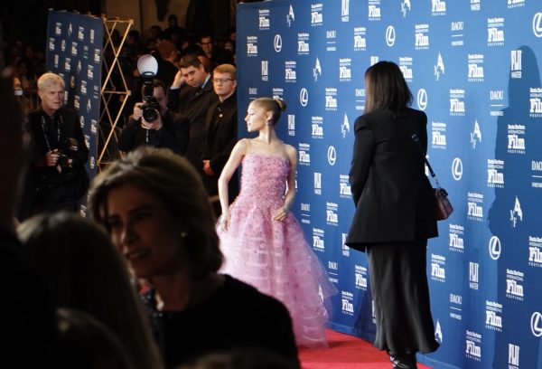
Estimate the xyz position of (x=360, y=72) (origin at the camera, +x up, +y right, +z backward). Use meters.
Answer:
(0.81, 0.65, -8.52)

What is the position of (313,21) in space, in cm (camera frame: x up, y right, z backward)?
(126, 33, -904)

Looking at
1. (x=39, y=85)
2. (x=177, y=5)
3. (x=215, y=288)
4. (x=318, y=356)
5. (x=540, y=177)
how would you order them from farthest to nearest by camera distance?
(x=177, y=5) → (x=39, y=85) → (x=318, y=356) → (x=540, y=177) → (x=215, y=288)

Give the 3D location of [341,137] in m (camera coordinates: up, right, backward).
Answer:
(0.35, 0.52, -8.76)

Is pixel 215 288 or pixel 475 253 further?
pixel 475 253

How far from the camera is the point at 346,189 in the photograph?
28.6 feet

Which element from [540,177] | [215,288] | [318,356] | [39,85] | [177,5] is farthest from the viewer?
[177,5]

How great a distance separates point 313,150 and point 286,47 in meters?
0.91

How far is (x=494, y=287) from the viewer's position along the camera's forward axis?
6.95 metres

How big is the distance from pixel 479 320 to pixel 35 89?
10.3 metres

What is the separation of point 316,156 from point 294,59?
0.83m

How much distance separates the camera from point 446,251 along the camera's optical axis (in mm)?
7477

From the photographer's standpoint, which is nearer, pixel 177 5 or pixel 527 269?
pixel 527 269

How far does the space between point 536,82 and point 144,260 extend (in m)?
4.10

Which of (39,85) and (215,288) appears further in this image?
(39,85)

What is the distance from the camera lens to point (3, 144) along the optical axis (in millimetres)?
1426

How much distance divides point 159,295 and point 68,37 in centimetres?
1121

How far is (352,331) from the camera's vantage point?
28.9ft

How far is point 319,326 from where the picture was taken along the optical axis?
841 centimetres

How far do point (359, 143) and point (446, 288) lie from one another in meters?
1.19

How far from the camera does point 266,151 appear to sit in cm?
846

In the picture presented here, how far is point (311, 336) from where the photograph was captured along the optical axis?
8.38 meters

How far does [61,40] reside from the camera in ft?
46.1
